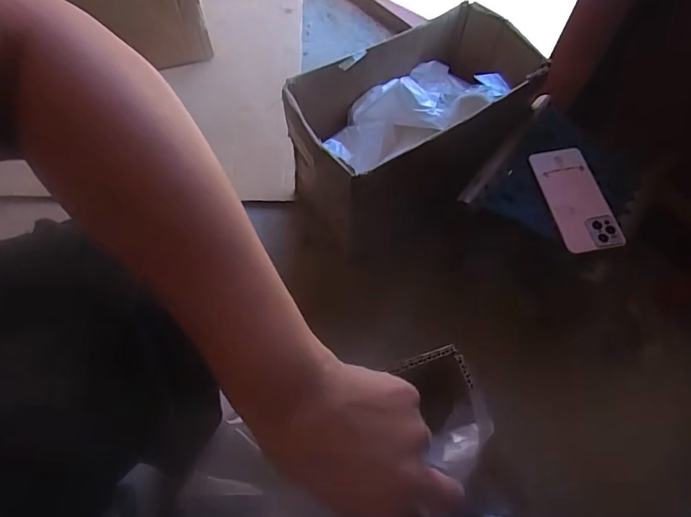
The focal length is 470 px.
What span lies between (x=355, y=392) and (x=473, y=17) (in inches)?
26.26

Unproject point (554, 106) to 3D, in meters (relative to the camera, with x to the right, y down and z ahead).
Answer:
(0.326, -0.236, 0.737)

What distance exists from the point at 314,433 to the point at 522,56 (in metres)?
0.675

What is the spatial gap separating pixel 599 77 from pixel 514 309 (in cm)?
37.7

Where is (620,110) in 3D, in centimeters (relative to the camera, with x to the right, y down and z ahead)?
(41.4, -22.3, 71.3)

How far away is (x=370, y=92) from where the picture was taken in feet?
2.370

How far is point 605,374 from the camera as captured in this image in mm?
732

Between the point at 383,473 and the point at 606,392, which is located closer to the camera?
the point at 383,473

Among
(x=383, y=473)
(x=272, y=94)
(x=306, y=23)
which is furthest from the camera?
(x=306, y=23)

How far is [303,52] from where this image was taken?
1048mm

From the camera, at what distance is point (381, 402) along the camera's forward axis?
0.824 ft

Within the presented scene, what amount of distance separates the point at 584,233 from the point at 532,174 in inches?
4.54

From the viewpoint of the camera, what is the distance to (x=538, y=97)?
0.722m

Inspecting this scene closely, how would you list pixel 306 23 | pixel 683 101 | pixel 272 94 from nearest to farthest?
pixel 683 101, pixel 272 94, pixel 306 23

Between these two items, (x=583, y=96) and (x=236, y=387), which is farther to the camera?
(x=583, y=96)

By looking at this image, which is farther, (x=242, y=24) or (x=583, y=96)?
(x=242, y=24)

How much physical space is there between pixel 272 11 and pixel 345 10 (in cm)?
16.9

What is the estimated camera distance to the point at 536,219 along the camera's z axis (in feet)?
2.085

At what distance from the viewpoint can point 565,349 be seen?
2.482 feet

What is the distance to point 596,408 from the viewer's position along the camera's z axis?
73.7cm

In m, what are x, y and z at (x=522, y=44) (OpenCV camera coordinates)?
(0.262, -0.316, 0.701)

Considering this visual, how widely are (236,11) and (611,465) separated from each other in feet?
3.752

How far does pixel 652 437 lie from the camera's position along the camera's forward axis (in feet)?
2.285
